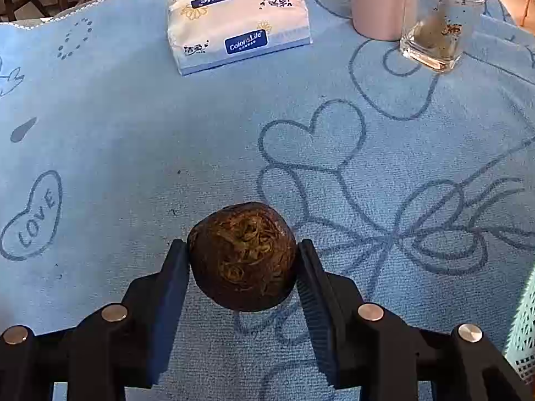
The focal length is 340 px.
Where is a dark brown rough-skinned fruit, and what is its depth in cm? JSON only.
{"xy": [242, 256], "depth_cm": 10.7}
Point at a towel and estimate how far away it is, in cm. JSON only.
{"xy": [133, 135], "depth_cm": 25.8}
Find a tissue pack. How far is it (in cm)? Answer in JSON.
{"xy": [238, 31], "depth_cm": 27.5}
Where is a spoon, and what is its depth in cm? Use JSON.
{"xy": [441, 25], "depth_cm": 22.2}
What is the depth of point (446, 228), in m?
0.165
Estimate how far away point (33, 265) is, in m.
0.200
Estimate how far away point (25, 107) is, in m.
0.327
